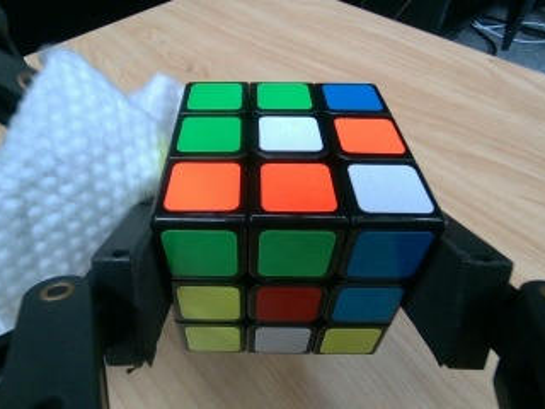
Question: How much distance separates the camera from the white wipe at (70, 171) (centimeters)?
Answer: 8.6 cm.

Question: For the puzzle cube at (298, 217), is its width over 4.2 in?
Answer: No.

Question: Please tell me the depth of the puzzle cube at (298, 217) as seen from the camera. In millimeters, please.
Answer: 64 mm.

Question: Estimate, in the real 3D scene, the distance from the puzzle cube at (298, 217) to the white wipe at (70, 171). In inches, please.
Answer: 2.2 in.

